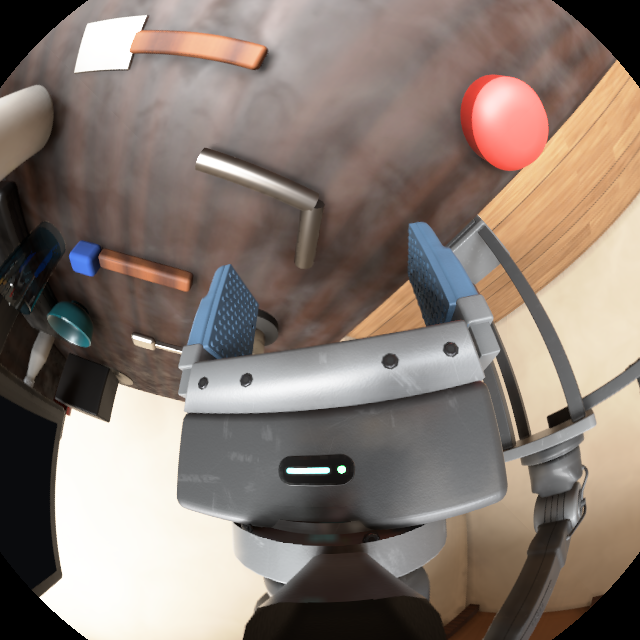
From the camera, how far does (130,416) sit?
74.3cm

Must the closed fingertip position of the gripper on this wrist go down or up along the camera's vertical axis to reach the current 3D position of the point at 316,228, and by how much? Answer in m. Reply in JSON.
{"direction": "up", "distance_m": 0.034}

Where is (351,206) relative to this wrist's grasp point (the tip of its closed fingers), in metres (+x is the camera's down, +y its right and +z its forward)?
(-0.052, 0.021, 0.028)

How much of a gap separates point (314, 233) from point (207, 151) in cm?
9.1

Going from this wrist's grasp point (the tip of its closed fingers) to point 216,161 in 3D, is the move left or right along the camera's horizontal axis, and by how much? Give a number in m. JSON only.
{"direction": "left", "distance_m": 0.062}

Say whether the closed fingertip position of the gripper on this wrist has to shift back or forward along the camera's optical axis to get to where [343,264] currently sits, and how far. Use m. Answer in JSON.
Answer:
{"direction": "forward", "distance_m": 0.074}

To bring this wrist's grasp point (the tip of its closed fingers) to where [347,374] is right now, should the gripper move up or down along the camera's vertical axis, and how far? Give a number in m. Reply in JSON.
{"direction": "down", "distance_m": 0.044}

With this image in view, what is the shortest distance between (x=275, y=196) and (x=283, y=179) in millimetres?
12

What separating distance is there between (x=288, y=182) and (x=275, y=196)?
0.47 inches

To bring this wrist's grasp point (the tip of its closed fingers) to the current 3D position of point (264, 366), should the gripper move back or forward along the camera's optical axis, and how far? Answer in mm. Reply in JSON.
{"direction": "back", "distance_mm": 57}

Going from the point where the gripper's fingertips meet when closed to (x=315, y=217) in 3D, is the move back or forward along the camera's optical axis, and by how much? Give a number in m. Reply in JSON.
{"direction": "forward", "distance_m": 0.018}

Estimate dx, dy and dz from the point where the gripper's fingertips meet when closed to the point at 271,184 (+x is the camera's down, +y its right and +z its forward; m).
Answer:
(-0.052, -0.031, -0.003)

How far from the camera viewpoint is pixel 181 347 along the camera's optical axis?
309 millimetres

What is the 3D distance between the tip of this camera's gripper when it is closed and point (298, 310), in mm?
129

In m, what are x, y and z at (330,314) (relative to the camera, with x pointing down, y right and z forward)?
(-0.006, 0.012, 0.261)

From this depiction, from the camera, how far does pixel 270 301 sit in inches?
9.40

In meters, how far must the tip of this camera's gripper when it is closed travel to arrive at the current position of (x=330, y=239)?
0.06

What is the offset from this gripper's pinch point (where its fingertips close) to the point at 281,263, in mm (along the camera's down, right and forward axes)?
(-19, -35, 70)

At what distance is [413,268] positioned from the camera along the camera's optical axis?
0.11 metres

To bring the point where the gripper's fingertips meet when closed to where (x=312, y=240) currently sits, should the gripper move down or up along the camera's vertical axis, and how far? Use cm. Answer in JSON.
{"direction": "up", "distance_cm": 2.7}
